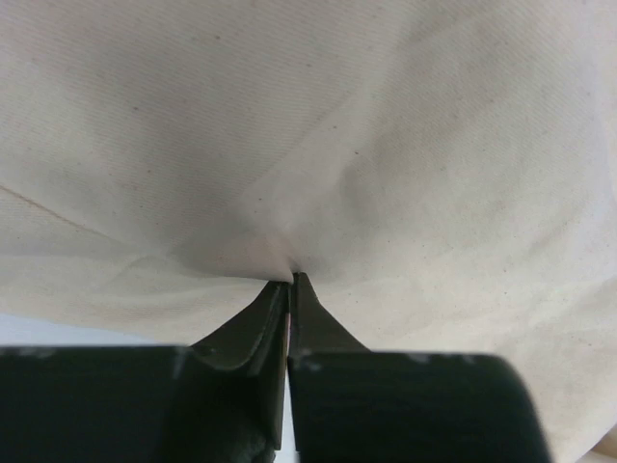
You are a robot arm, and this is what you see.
**From the camera's viewpoint, is pixel 234,294 closer in than pixel 426,420? True or false?**
false

**Which of the two, pixel 480,293 or pixel 220,122, is further from the camera?**
pixel 480,293

**Of pixel 476,331 and pixel 308,24, which has the smaller depth?**
pixel 308,24

**Quick one: depth of pixel 339,150?**
11.0 centimeters

**Now find how far pixel 339,150 is from pixel 426,420.**
9.0 centimeters

